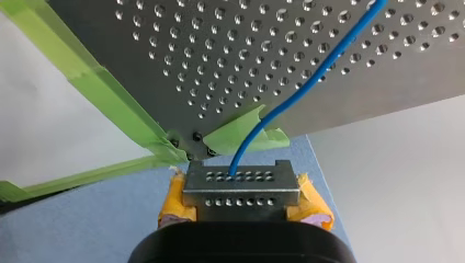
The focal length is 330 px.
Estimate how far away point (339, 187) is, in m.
0.540
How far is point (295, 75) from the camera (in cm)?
28.7
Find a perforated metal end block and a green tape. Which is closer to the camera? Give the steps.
Perforated metal end block: at (250, 195), depth ~ 11.5 cm
Green tape: at (223, 140), depth ~ 35.7 cm
Comparison: 11.5 < 35.7
Answer: perforated metal end block
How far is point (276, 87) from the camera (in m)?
0.299
